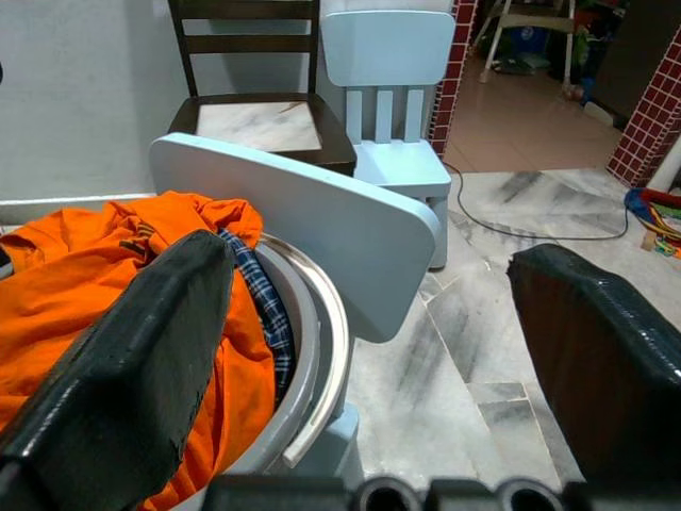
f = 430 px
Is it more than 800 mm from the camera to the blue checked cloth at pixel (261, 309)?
No.
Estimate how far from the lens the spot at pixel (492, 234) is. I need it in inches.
56.6
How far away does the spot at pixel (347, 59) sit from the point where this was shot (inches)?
46.5
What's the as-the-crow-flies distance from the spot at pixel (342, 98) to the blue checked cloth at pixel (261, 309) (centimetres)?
96.3
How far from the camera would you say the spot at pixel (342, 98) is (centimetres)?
125.6
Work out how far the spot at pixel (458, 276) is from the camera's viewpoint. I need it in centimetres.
128.2
